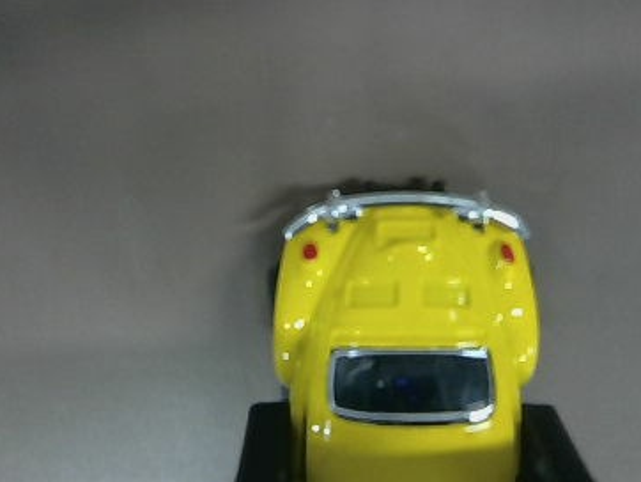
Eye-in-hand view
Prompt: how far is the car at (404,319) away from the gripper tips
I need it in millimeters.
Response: 40 millimeters.

